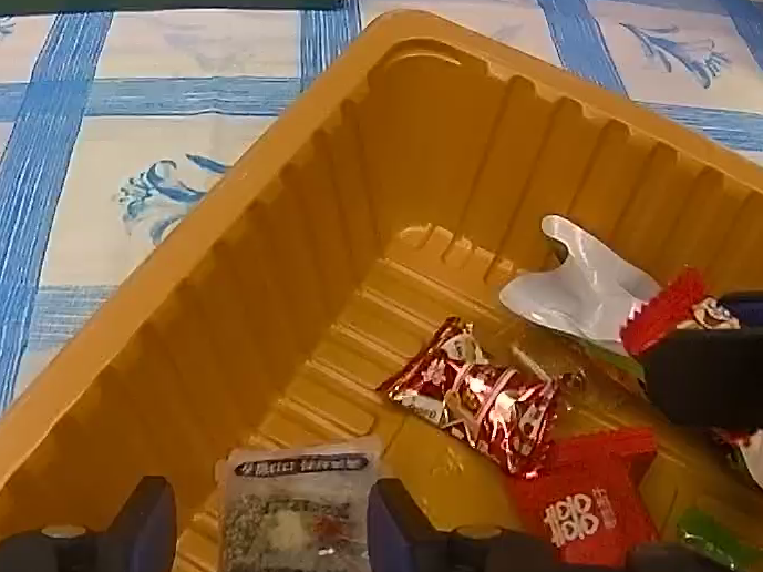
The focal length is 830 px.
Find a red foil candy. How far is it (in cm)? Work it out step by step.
Position in the image: (502, 411)
Edge pixels: (418, 354), (548, 439)
Apparent size = √((548 − 418)² + (439 − 354)²) = 155 px
True size ≈ 4.6 cm
Depth = focal length × true size / apparent size = 830 × 4.6 / 155 = 24.6 cm
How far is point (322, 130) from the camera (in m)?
0.23
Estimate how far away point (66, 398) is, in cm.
17.4
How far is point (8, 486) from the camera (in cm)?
16.3
